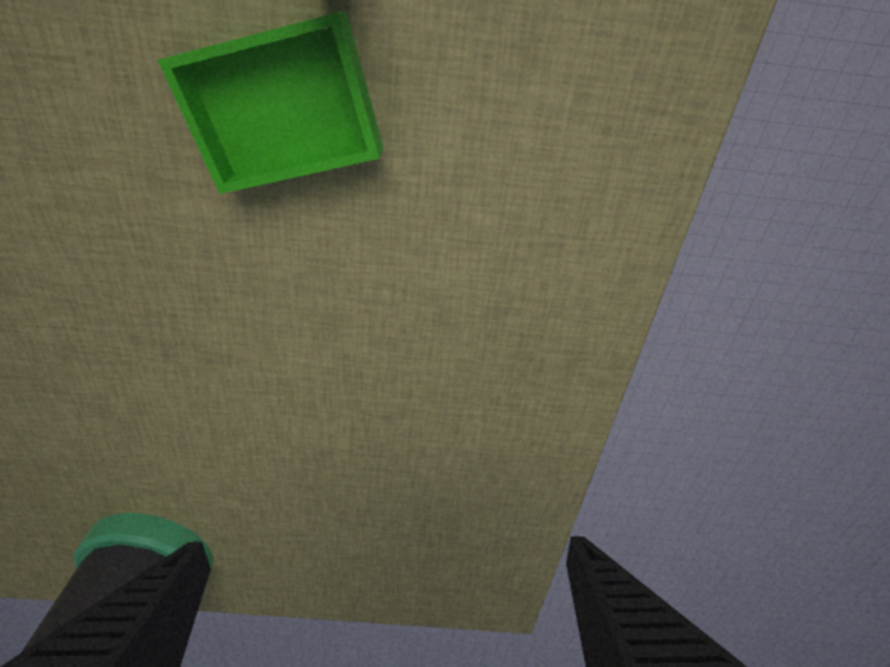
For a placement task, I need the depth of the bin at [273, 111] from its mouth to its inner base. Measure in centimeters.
1.3
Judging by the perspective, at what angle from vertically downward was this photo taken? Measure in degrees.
33
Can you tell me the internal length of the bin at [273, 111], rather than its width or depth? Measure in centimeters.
6.2
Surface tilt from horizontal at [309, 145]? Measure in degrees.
0
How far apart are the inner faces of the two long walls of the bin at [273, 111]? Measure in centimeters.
4.4
